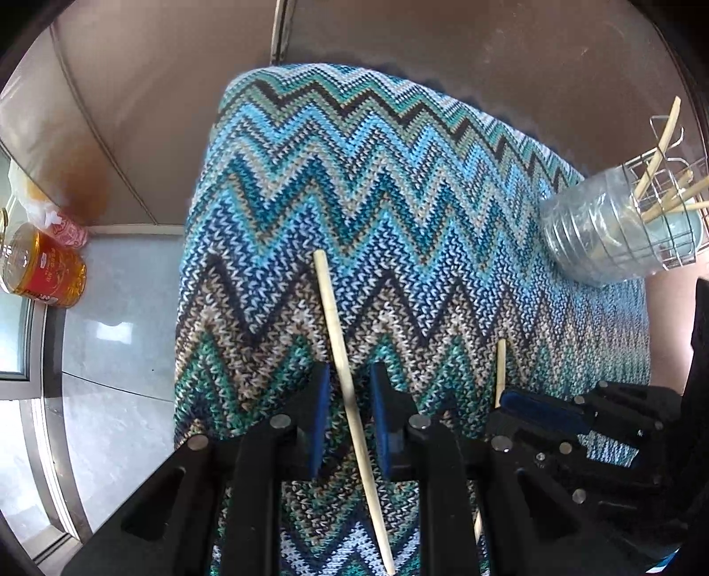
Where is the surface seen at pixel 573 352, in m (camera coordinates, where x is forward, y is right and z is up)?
(0.168, 0.186, -0.046)

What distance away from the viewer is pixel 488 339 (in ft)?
0.48

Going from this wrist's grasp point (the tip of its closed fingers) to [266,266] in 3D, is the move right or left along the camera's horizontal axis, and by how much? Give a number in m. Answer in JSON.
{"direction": "left", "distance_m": 0.036}

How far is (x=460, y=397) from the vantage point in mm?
135

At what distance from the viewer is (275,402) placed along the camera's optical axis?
0.11m

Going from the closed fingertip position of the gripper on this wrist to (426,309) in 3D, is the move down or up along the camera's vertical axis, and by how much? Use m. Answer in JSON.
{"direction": "up", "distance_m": 0.029}

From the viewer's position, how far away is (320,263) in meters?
0.12

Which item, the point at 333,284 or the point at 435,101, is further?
the point at 435,101

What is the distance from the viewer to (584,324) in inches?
7.06

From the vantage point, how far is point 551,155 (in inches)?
8.80

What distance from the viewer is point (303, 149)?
135mm

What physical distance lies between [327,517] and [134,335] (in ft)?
2.10

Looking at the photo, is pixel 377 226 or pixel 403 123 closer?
pixel 377 226

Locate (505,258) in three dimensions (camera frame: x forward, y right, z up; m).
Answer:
(0.163, 0.105, 0.027)

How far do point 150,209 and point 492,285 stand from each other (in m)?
0.56

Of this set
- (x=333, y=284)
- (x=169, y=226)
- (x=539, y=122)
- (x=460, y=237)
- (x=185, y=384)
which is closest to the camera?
(x=185, y=384)

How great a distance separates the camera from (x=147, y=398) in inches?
18.73

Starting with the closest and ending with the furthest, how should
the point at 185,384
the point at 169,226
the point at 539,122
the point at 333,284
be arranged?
the point at 185,384 < the point at 333,284 < the point at 539,122 < the point at 169,226

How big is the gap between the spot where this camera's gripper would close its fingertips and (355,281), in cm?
4.3

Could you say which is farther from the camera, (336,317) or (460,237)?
(460,237)

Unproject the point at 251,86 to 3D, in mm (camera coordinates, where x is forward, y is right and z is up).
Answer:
(139, -71, 149)

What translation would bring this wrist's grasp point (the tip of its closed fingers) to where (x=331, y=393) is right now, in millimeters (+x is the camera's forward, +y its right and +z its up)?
(-13, -9, -8)

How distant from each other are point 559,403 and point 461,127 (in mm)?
218

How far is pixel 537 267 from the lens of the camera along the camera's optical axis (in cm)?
17.2

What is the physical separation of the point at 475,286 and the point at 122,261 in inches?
29.54

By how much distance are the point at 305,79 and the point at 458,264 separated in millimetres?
176

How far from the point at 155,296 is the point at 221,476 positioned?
63.2 cm
